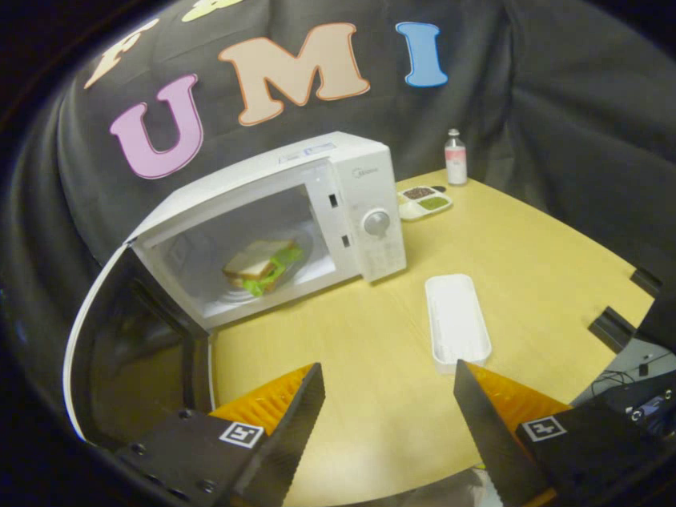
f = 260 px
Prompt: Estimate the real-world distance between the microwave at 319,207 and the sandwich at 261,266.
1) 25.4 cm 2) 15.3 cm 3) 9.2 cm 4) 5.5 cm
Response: 2

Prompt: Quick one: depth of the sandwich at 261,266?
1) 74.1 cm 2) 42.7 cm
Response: 2

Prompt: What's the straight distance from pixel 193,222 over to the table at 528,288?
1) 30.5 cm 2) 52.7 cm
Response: 2

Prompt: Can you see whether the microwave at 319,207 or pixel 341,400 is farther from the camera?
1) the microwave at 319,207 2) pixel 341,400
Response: 1

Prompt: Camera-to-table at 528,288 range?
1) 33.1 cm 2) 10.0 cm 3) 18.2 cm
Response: 1

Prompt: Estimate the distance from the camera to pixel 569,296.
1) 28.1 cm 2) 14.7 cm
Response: 1

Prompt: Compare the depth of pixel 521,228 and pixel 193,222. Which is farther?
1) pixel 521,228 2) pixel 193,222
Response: 1

